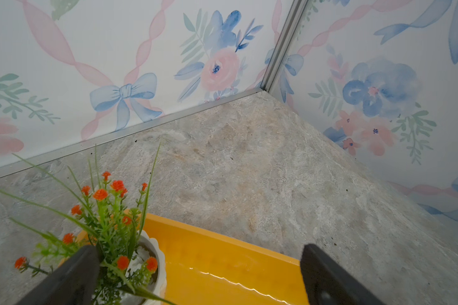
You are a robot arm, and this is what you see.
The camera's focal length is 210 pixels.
In the wrist camera image, pointing straight at the potted gypsophila near column 140, row 290 requires the gripper to move down.
The potted gypsophila near column 140, row 290 is positioned to the gripper's left.
Looking down the gripper's axis, the fingertips are behind the potted gypsophila near column 140, row 290 by 3.2 cm.
